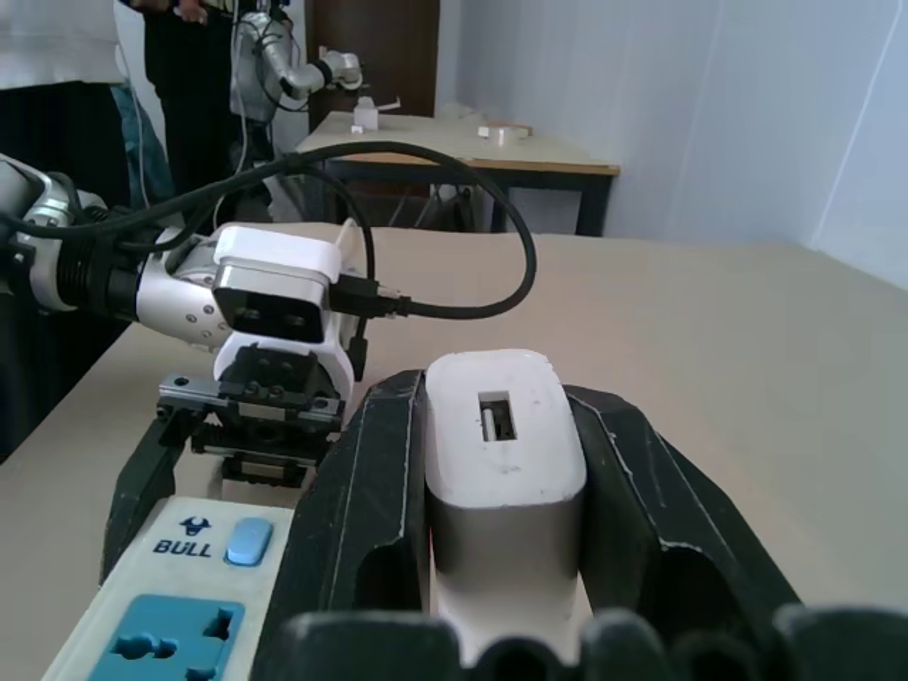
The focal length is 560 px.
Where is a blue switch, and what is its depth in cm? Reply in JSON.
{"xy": [250, 538], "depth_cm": 19.4}
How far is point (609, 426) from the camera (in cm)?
7.5
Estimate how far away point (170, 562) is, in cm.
18.5
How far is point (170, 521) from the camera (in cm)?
20.0
